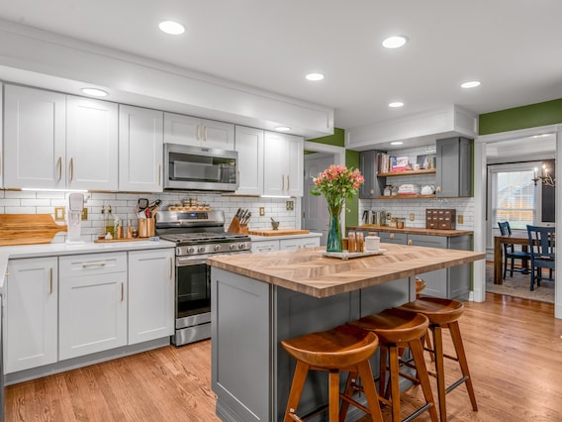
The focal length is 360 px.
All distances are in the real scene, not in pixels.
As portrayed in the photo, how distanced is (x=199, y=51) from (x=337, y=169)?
1.57m

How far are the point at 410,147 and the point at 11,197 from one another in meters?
4.98

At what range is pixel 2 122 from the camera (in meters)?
2.77

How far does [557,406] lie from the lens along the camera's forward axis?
223cm

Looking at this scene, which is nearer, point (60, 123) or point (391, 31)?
point (391, 31)

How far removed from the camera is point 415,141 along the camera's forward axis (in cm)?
501

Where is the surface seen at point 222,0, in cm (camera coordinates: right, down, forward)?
(-36, -129, 223)

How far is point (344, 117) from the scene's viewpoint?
4.94 meters

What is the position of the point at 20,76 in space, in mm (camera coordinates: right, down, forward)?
(-1887, -972, 2695)

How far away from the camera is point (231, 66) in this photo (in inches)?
127

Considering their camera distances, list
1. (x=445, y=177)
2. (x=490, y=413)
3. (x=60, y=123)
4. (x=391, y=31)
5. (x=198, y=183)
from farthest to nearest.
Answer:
(x=445, y=177) → (x=198, y=183) → (x=60, y=123) → (x=391, y=31) → (x=490, y=413)

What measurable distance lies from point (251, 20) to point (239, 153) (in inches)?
70.6

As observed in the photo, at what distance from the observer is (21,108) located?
2843 mm

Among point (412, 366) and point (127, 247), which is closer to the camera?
point (412, 366)

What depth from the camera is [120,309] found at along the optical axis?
3006mm

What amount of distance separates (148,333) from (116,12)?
8.04ft

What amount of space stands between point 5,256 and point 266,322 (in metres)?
1.86

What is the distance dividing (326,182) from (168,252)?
169 centimetres

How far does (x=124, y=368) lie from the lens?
2.88m

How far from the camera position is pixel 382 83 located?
142 inches

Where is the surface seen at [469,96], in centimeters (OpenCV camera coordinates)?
(210, -128, 398)

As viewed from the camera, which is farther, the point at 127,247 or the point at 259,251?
the point at 259,251

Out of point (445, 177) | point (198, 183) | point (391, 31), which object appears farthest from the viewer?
point (445, 177)
